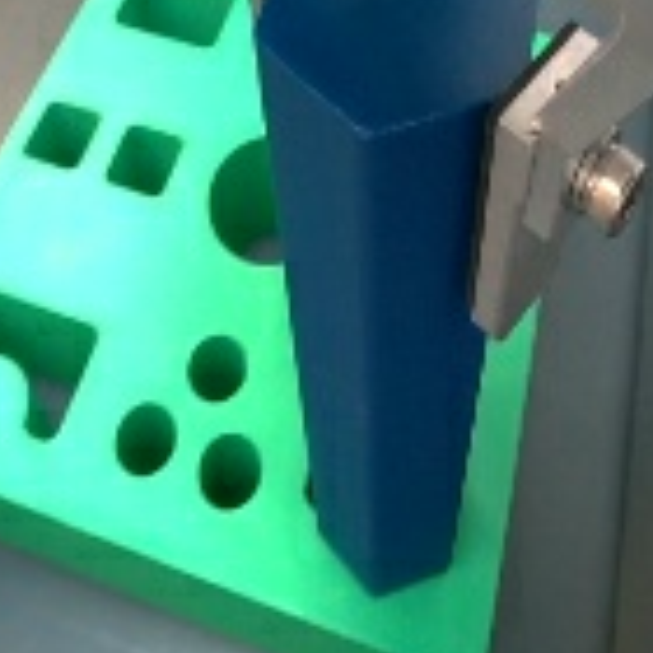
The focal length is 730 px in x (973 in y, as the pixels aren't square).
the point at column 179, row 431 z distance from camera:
26cm
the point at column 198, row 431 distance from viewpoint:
25cm
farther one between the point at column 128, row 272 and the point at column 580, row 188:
the point at column 128, row 272
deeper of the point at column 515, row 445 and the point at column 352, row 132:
the point at column 515, row 445
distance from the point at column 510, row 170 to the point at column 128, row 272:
20cm
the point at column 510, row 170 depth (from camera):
11cm
